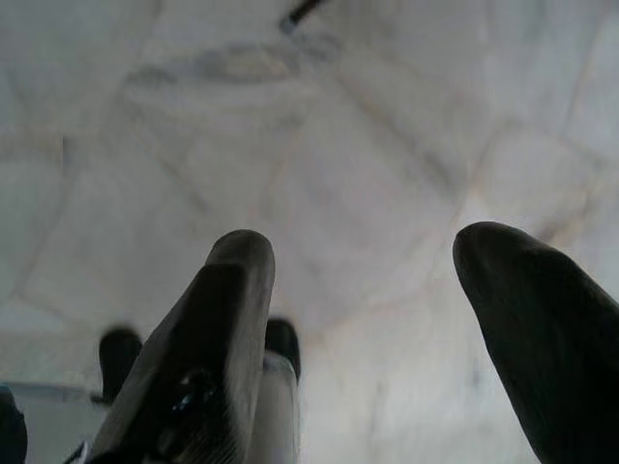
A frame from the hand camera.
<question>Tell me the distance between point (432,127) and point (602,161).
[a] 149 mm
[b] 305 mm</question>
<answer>[b]</answer>
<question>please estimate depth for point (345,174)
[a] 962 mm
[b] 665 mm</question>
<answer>[b]</answer>
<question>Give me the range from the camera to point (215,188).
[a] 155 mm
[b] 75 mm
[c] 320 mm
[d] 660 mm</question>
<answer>[d]</answer>
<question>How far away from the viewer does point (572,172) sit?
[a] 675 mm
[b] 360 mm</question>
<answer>[a]</answer>
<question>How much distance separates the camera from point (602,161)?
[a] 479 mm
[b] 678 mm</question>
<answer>[b]</answer>
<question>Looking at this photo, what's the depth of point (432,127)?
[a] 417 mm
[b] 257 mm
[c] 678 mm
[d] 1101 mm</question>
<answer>[c]</answer>
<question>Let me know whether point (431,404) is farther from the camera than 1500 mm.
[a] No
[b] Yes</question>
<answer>[a]</answer>
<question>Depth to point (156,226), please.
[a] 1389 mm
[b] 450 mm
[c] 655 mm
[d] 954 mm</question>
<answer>[c]</answer>
